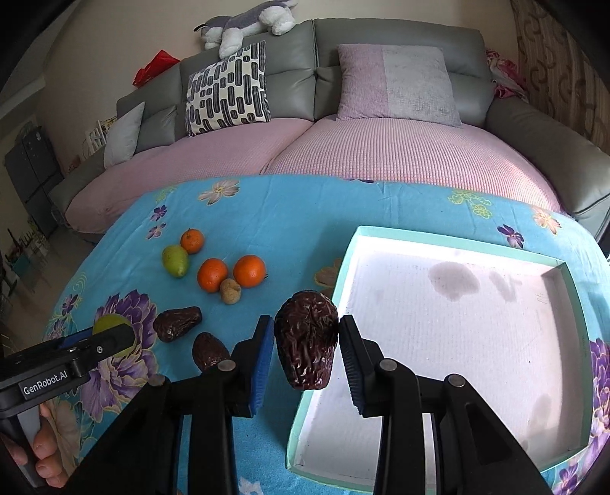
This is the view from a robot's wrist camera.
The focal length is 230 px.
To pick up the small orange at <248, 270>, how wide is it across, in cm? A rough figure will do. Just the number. 4
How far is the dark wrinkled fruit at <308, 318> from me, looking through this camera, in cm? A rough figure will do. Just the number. 12
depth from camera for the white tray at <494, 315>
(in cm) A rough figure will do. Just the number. 17
